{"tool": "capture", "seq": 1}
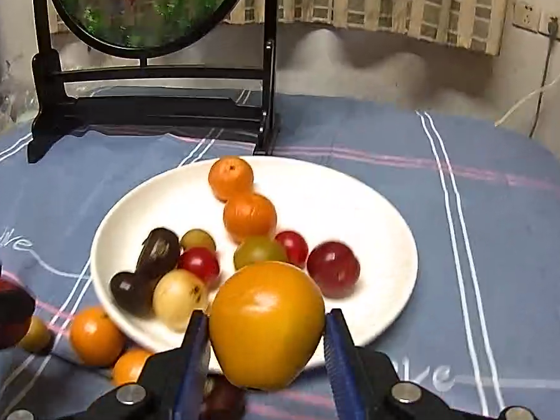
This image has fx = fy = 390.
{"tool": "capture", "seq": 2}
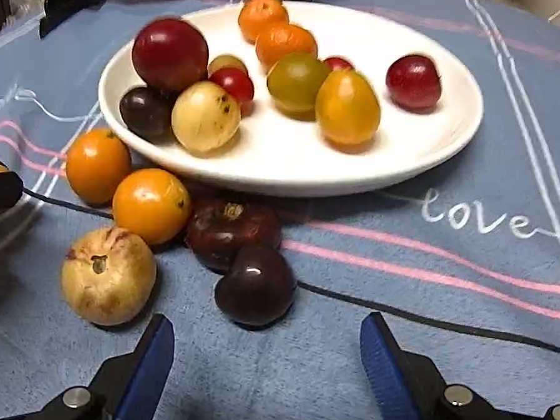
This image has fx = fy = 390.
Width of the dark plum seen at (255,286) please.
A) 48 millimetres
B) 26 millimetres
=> B
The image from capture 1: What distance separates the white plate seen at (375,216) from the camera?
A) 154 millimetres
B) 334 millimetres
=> B
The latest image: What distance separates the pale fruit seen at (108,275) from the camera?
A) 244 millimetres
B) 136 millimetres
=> B
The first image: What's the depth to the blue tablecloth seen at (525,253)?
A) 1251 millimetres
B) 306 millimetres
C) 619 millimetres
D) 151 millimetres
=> B
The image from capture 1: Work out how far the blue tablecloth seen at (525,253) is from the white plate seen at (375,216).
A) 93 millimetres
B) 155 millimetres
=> B
